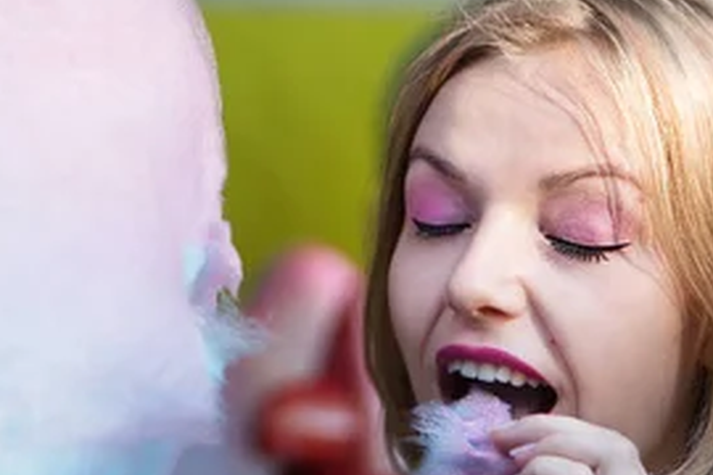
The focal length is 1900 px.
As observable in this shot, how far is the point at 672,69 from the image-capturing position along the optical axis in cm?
127

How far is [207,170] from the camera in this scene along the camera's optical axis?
45.9 inches

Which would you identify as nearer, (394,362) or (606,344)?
(606,344)

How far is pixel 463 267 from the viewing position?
3.91 ft

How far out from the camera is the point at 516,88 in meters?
1.26

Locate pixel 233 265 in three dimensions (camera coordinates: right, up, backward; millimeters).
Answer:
(-77, -17, -1192)

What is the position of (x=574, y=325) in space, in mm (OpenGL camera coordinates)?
(135, -55, -1193)

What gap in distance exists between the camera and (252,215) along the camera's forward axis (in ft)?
15.2

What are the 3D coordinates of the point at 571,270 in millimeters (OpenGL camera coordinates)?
(135, -21, -1205)

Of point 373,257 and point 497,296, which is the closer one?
point 497,296

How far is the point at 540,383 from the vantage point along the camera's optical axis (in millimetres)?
1209

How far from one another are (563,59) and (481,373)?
0.73 feet

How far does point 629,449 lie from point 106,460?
0.31 metres

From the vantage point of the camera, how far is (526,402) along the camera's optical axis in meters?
1.22

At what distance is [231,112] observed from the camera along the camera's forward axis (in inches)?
183

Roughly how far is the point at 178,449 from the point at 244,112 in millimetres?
3561

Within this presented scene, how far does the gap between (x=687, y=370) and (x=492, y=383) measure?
14cm

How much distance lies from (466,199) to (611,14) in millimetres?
171

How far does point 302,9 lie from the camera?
471 centimetres

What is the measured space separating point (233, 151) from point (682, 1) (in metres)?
3.32
